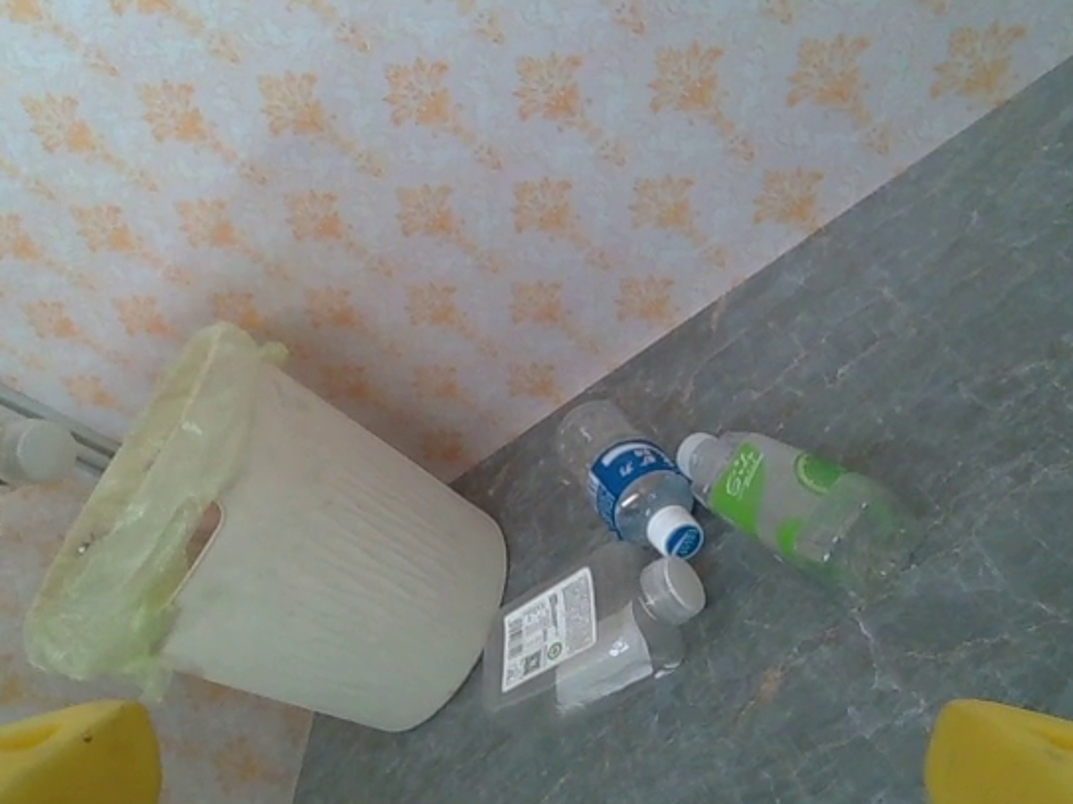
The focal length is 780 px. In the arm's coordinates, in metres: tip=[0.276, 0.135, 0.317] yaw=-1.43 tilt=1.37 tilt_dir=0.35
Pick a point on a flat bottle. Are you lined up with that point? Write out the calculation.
Flat bottle: at (583, 641)
Where the gripper would land, going straight down: below the picture
Gap right in the picture ≈ -0.220 m
Gap up in the picture ≈ 0.227 m
Picture right, in the arm's axes = (cos(yaw), sin(yaw)) = (cos(-1.43), sin(-1.43)) = (0.140, -0.990)
Picture up, in the arm's axes = (-sin(yaw), cos(yaw)) = (0.990, 0.140)
Move = gap right × picture right + gap up × picture up = -0.220 × (0.140, -0.990) + 0.227 × (0.990, 0.140) = (0.194, 0.250) m
Goal = tip + move = (0.276, 0.135) + (0.194, 0.250) = (0.470, 0.385) m
Distance to move = √(0.194² + 0.250²) = 0.316 m
Lined up (within 0.02 m)? 0.316 ≥ 0.02, so no
